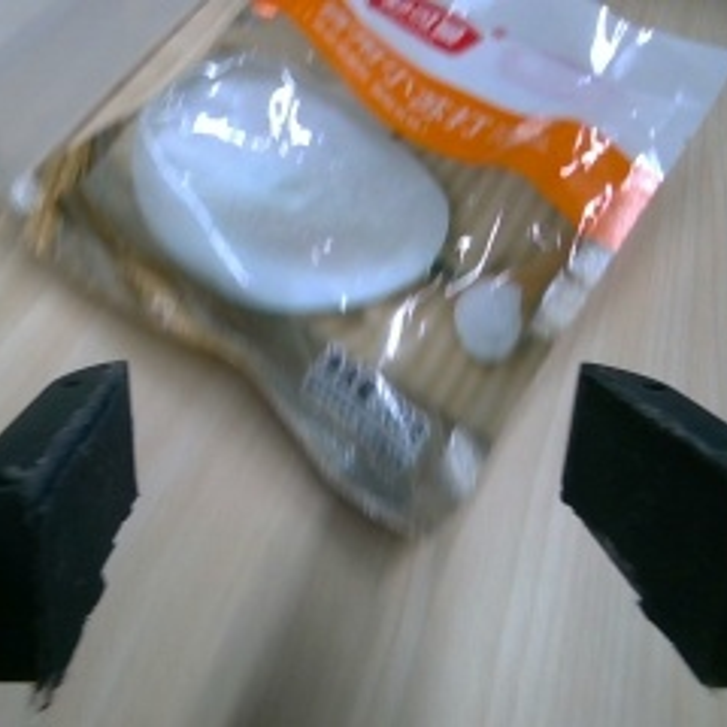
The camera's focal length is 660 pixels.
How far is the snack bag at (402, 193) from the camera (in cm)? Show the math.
Actual span: about 13.4 cm
Edge pixels: (187, 61), (579, 302)
Span in pixels = sqrt((579 - 187)^2 + (302 - 61)^2) = 460 px
Depth = focal length * actual span / span in pixels = 660 * 13.4 / 460 = 19.2 cm
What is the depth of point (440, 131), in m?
0.22
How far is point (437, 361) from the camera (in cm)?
16.8
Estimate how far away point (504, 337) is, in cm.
17.7
